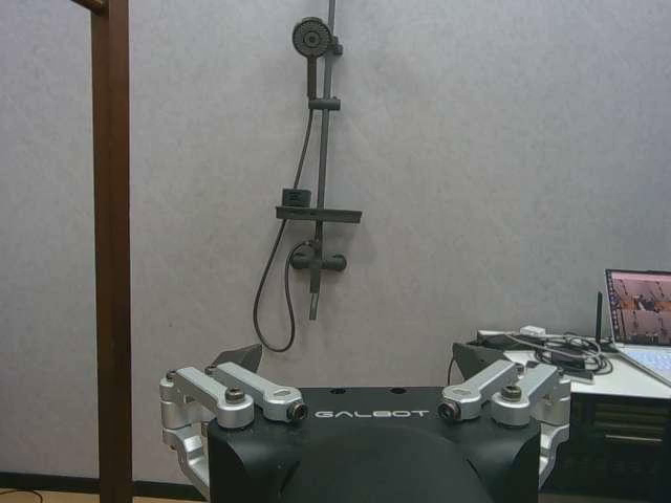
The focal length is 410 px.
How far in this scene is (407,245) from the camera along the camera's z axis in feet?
4.811

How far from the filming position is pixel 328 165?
4.759ft

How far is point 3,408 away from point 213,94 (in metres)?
1.437

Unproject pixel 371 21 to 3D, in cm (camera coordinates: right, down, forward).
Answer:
(11.4, -80.3, 139.7)

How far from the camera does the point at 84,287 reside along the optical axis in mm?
1518

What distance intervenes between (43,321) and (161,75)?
3.313 feet

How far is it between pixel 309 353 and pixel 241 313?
0.947 ft

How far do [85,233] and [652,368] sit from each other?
184.5 centimetres

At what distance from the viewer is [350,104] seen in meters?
1.426

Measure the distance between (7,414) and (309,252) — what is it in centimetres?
133.5

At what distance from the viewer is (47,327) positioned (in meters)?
1.538

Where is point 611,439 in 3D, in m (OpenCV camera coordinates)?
(0.651, 0.435, 0.974)

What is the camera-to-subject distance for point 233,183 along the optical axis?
1464 mm

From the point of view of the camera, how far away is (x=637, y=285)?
127.1 centimetres

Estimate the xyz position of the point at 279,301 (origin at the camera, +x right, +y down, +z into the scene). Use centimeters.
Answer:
(-21.2, 16.1, 149.9)

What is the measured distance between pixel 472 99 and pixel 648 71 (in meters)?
0.593

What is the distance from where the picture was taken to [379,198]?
145.4 centimetres

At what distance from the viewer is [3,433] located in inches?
62.32
